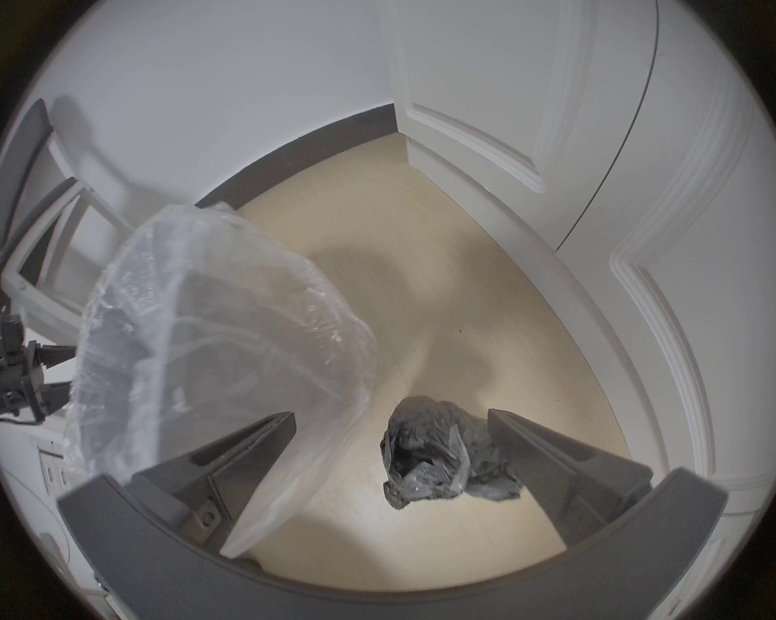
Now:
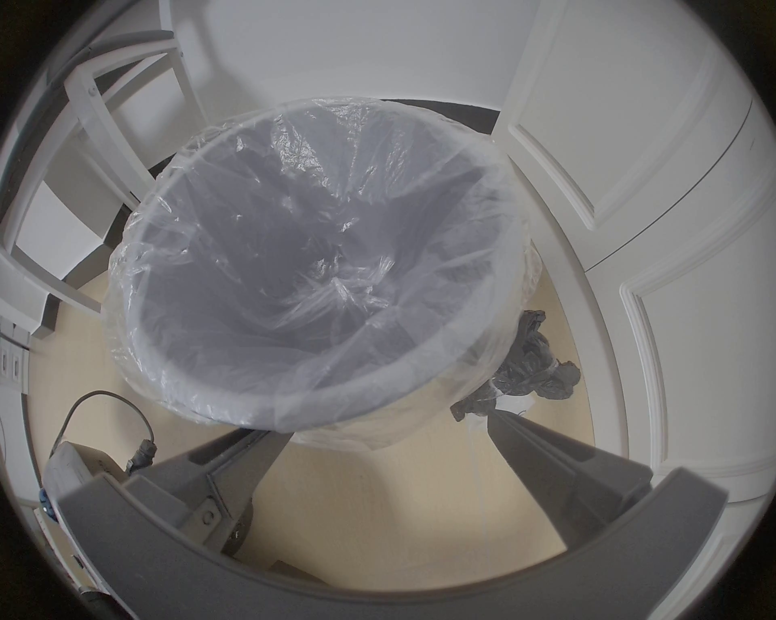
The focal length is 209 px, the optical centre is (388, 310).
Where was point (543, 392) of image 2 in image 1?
[478, 492]
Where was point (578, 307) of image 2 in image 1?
[563, 296]
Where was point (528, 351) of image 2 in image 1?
[420, 460]
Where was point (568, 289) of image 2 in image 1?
[544, 276]
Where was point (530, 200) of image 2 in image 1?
[461, 183]
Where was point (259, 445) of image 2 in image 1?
on the gripper
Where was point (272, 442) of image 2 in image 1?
on the gripper
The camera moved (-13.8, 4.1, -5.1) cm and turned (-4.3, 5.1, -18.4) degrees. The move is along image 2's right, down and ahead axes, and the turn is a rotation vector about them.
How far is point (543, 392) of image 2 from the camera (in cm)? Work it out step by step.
Match in image 1: (478, 492)
Lens distortion: too large to triangulate
Estimated depth ≈ 16.4 cm
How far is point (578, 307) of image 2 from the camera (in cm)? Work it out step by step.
Match in image 1: (563, 296)
Lens distortion: too large to triangulate
Estimated depth ≈ 30.4 cm
